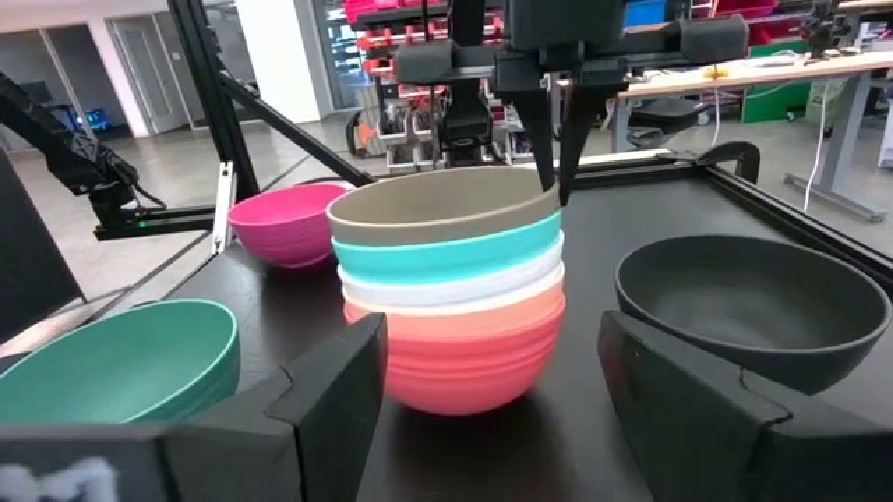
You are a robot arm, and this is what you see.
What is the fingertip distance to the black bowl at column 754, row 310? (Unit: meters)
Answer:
0.315
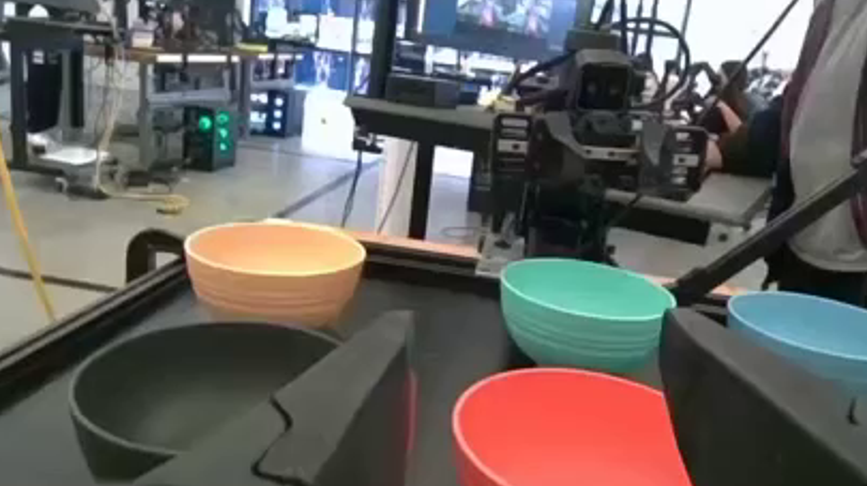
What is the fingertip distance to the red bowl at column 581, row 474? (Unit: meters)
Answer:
0.327
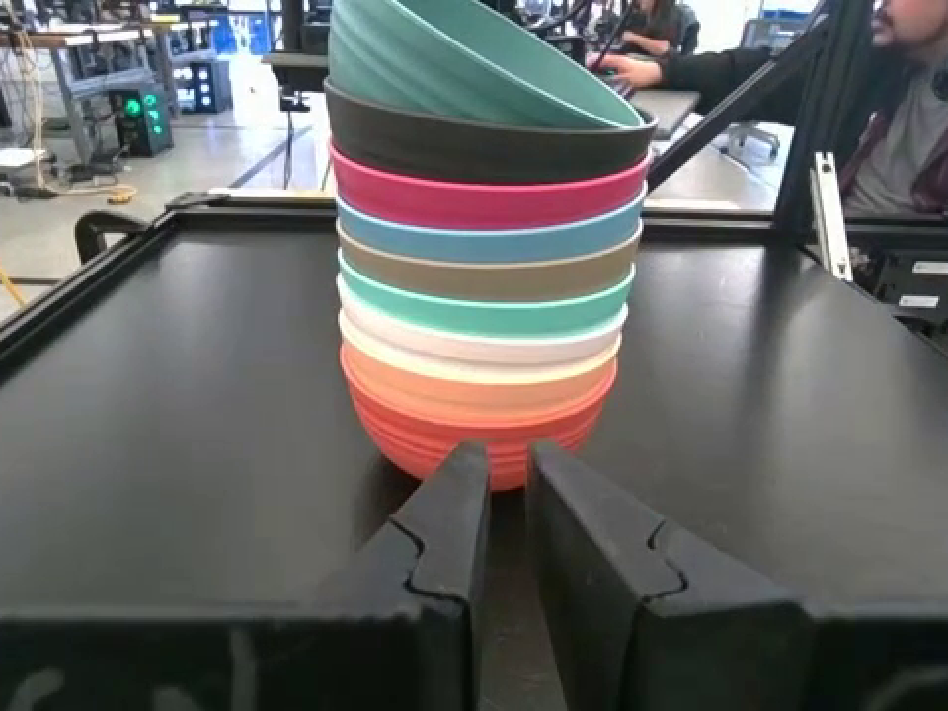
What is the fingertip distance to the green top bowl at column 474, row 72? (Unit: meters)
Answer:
0.164
